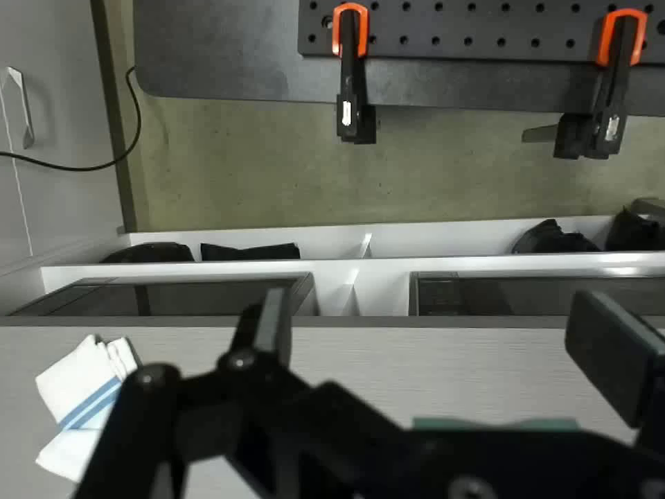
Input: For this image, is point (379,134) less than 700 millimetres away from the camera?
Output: No.
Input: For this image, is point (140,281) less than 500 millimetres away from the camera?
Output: No.
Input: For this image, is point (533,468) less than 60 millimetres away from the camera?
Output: No.
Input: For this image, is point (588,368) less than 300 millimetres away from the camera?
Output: Yes.
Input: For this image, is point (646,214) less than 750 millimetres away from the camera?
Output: No.
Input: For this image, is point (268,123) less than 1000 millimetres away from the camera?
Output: No.
